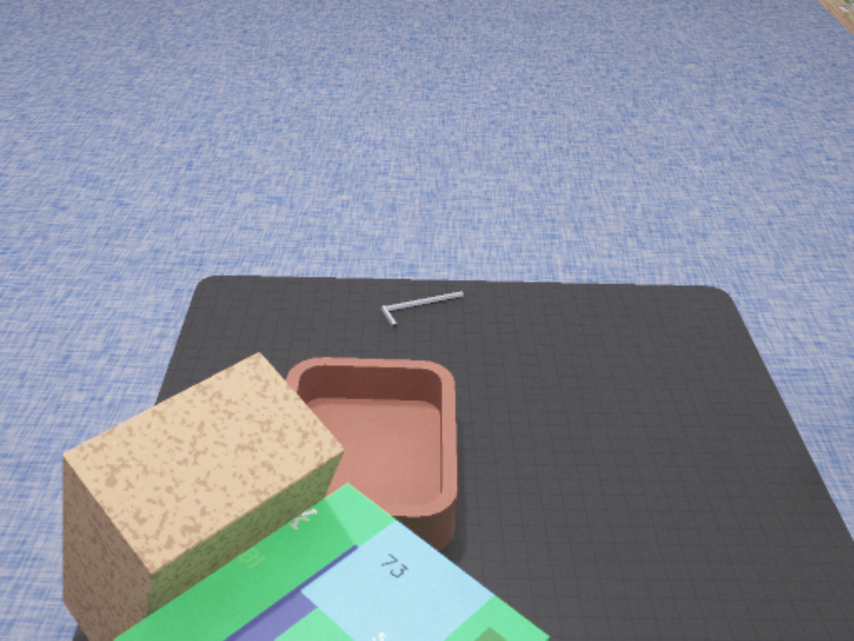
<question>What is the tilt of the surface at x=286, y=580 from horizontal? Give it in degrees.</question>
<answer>about 0°</answer>
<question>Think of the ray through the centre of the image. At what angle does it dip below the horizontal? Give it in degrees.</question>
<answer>about 35°</answer>
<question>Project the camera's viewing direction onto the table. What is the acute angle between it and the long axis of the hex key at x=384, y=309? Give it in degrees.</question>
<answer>about 66°</answer>
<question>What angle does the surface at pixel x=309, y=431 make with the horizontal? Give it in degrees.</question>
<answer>about 20°</answer>
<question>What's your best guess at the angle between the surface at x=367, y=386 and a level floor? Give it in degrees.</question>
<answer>about 90°</answer>
